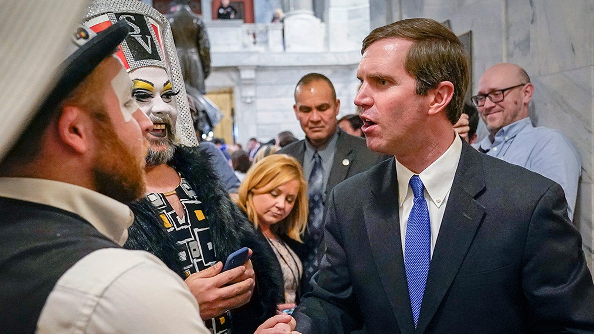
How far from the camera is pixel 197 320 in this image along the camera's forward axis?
32.7 inches

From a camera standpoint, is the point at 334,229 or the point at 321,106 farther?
the point at 321,106

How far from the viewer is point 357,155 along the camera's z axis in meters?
3.63

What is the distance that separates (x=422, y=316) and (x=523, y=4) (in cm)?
287

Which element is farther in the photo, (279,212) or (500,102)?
(500,102)

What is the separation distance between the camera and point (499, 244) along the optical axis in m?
1.62

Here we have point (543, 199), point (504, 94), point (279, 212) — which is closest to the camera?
point (543, 199)

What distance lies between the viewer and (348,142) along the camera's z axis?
3705 mm

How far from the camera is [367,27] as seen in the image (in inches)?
620

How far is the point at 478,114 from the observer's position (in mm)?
4293

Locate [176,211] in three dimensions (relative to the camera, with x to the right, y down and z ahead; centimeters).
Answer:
(-41, 15, 183)

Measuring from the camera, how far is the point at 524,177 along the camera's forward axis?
168cm

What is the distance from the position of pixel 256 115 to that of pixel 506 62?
451 inches

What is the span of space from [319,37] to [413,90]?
46.0ft

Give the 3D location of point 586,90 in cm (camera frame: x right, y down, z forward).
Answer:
(164, -44, 303)

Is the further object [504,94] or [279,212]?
[504,94]

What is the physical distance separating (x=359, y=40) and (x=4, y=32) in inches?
605

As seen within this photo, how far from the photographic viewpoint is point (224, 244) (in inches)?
72.9

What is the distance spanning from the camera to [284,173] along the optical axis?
2949 millimetres

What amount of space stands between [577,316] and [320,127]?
235 cm

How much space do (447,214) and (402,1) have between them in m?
4.69

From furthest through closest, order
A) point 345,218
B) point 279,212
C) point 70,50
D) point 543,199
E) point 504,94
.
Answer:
point 504,94 > point 279,212 > point 345,218 > point 543,199 > point 70,50

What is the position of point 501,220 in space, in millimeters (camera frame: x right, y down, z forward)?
(628, 164, 1644)
